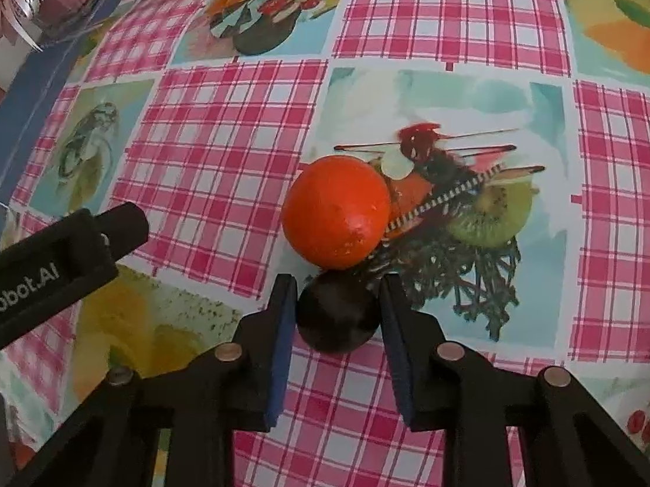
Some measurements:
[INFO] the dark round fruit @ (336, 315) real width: 0.03 meters.
